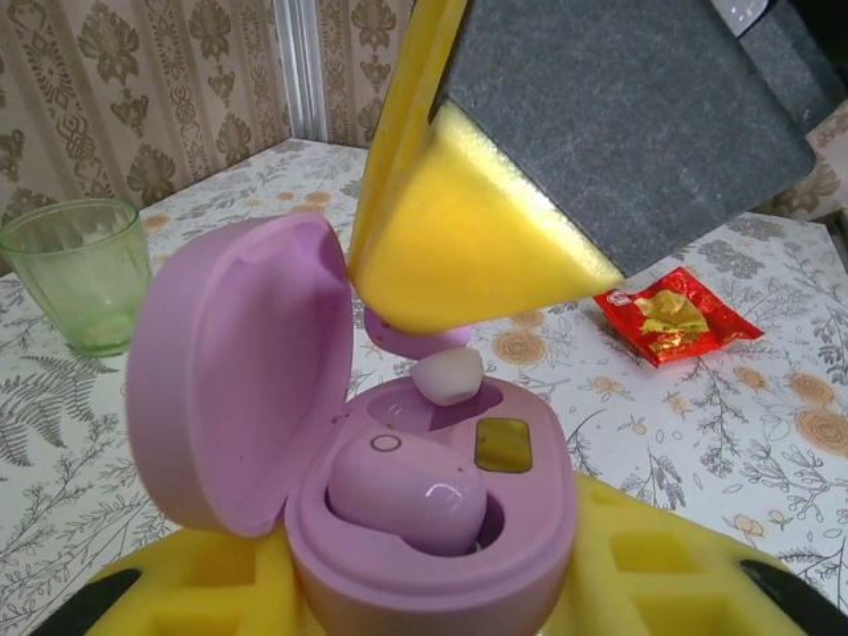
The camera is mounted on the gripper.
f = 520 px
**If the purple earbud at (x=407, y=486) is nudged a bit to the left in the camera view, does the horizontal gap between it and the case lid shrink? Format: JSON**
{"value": "yes"}

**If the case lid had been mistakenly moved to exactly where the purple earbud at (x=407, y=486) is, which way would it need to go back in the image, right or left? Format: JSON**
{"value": "left"}

